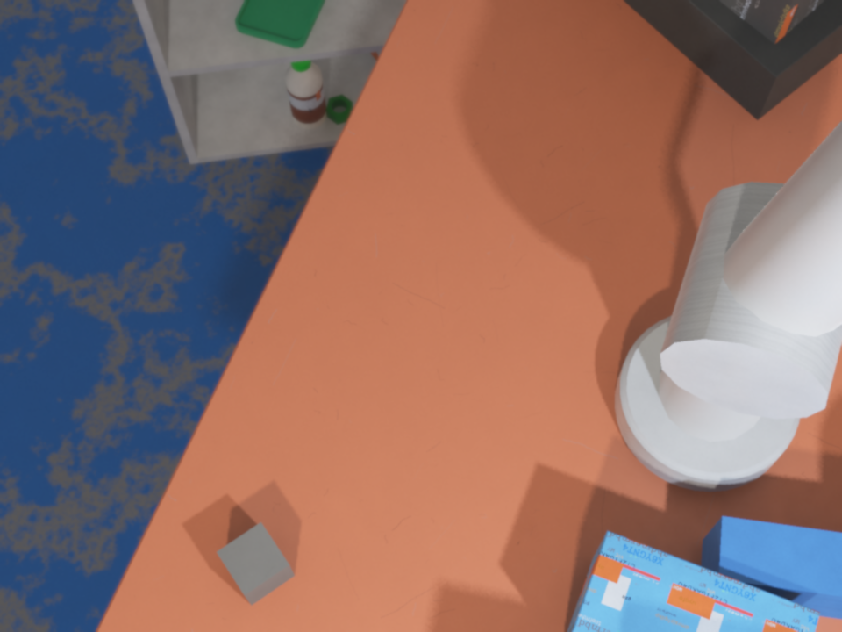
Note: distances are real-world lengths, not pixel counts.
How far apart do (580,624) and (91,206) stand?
139.1cm

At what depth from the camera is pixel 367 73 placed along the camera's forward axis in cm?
202.3

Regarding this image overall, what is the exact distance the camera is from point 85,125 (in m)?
2.006

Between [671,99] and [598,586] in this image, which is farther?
[671,99]

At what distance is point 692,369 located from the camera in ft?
2.302

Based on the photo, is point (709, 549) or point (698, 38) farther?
point (698, 38)

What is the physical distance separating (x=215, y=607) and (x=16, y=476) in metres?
1.048

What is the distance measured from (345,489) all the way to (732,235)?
12.67 inches

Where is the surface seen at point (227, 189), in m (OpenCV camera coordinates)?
(-0.300, -0.197, 1.958)

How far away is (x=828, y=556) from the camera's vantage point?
30.41 inches

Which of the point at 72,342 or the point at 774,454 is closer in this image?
the point at 774,454

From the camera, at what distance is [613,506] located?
0.850m

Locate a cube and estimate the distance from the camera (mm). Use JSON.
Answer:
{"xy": [256, 563], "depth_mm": 803}

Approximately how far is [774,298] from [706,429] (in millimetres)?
197

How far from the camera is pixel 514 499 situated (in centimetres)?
85.3

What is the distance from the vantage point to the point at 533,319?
0.905 m

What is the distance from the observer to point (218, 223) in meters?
1.934

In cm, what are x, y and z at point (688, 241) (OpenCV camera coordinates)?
(19.7, -5.5, 92.8)
